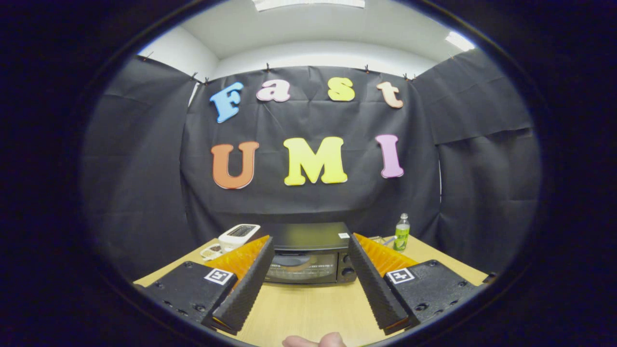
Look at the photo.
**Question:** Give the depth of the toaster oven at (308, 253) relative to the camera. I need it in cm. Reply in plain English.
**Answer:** Relative to the camera, the toaster oven at (308, 253) sits at a depth of 36.1 centimeters.

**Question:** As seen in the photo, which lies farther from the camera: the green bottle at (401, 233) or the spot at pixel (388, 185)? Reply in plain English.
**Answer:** Of the green bottle at (401, 233) and the spot at pixel (388, 185), the one with the larger depth is the spot at pixel (388, 185).

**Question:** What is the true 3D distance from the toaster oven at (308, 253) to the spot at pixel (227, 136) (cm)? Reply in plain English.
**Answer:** In the real scene, the toaster oven at (308, 253) and the spot at pixel (227, 136) are separated by 90.9 centimeters, point to point.

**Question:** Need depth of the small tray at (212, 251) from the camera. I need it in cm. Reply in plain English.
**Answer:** The distance between the lens and the small tray at (212, 251) is 56.0 centimeters.

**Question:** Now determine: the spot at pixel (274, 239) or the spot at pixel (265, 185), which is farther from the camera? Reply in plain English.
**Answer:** In terms of distance to the camera, between the spot at pixel (274, 239) and the spot at pixel (265, 185) the larger belongs to the spot at pixel (265, 185).

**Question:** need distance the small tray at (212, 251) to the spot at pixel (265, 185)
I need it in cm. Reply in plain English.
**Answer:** The segment joining the small tray at (212, 251) and the spot at pixel (265, 185) has a length of 49.7 centimeters.

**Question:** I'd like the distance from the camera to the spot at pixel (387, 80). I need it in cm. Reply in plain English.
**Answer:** In this image, the depth of the spot at pixel (387, 80) is roughly 94.5 centimeters.

